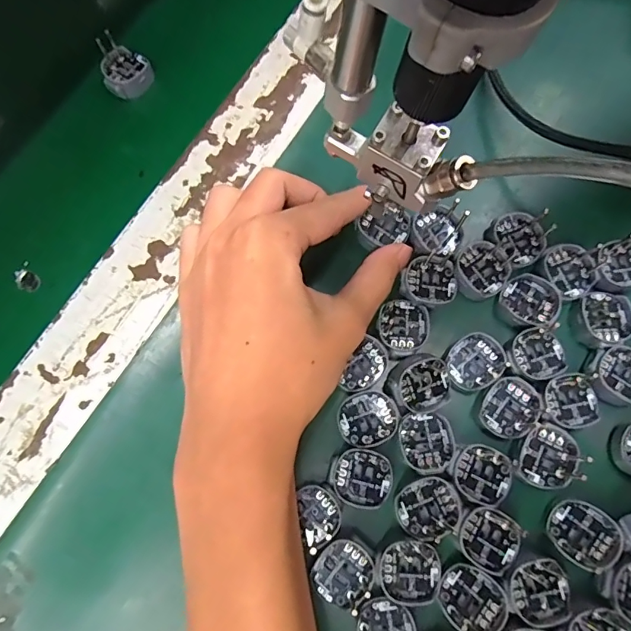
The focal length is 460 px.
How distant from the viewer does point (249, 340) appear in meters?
0.177

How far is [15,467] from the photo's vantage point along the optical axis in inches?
8.49

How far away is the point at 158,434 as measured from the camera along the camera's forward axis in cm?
21.8

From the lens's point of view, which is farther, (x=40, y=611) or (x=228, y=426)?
(x=40, y=611)

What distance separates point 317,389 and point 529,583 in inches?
4.94

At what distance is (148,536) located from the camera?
0.208 m

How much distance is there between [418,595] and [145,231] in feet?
0.724

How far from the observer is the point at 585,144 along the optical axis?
22.1 cm

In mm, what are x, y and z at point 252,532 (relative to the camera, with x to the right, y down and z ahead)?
(-22, 76, 161)

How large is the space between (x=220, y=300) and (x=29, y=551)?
0.141 meters

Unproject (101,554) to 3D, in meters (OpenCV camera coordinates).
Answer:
(-0.095, 0.107, 0.203)

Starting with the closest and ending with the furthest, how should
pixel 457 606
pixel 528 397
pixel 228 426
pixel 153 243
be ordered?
pixel 228 426, pixel 457 606, pixel 528 397, pixel 153 243

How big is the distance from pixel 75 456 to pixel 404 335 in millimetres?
166

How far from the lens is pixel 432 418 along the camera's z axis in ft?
0.705

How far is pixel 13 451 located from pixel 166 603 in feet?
0.332

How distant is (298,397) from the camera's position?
0.180 metres

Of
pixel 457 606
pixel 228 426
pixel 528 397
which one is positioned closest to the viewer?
pixel 228 426

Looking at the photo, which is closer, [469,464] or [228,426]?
[228,426]

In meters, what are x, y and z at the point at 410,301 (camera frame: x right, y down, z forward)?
(0.047, -0.007, 0.229)

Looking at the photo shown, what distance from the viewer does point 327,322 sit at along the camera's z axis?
0.190 meters

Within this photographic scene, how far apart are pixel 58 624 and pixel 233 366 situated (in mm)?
140

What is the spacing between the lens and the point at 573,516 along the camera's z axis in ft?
0.660
